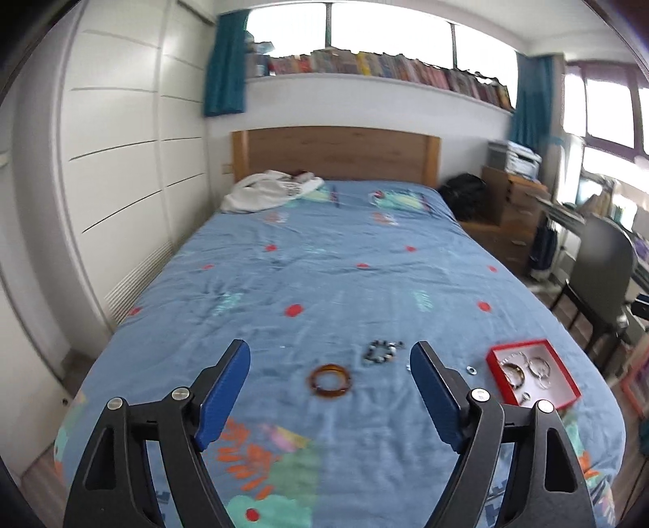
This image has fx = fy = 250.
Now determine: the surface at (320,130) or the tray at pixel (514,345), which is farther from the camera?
surface at (320,130)

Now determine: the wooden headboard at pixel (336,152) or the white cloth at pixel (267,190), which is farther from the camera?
wooden headboard

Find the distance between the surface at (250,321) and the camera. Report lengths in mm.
575

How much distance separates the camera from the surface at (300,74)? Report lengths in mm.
1363

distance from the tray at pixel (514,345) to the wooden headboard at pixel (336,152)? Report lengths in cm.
162.4

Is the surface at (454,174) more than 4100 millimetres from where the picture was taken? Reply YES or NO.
NO.

